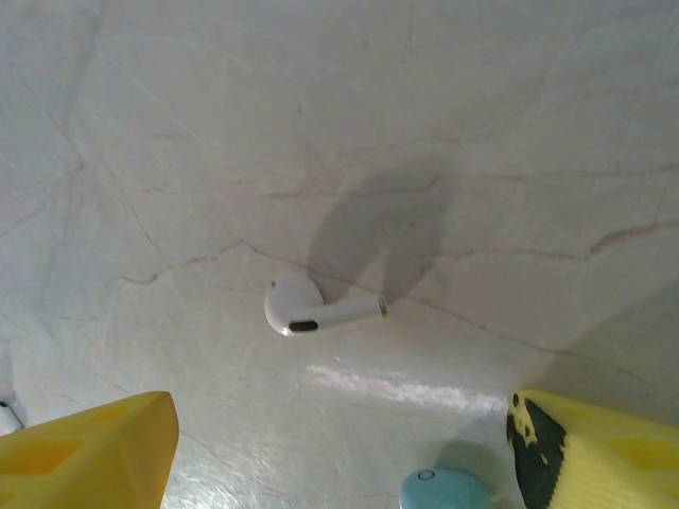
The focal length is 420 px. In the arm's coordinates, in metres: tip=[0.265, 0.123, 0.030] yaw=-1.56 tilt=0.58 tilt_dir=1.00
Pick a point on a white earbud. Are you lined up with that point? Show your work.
White earbud: pixel (317, 309)
Spot straight below the gripper: (377, 377)
Gap right in the picture ≈ -0.011 m
Gap up in the picture ≈ 0.020 m
Picture right, in the arm's axes = (cos(yaw), sin(yaw)) = (cos(-1.56), sin(-1.56)) = (0.011, -1.000)
Picture up, in the arm's axes = (-sin(yaw), cos(yaw)) = (1.000, 0.011)
Move = gap right · picture right + gap up · picture up = -0.011 · (0.011, -1.000) + 0.020 · (1.000, 0.011) = (0.020, 0.011) m
Goal = tip + move = (0.265, 0.123) + (0.020, 0.011) = (0.285, 0.134) m
Distance to move = √(0.020² + 0.011²) = 0.023 m
Lined up (within 0.02 m)? 0.023 ≥ 0.02, so no
